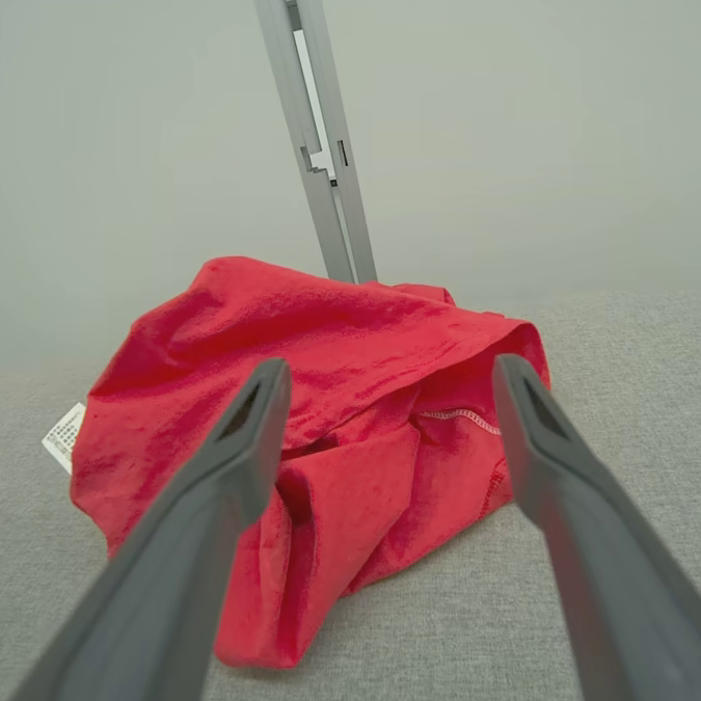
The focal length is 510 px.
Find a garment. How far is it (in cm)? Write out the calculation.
Location: (394, 465)
Endpoints: (196, 277), (415, 561)
Apparent size = sqrt((415 - 196)^2 + (561 - 277)^2) = 359 px
Actual size: about 17.7 cm
Distance = focal length * actual size / apparent size = 510 * 17.7 / 359 = 25.1 cm
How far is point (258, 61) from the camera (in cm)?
67.2
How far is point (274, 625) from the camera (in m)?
0.206
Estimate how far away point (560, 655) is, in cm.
20.1
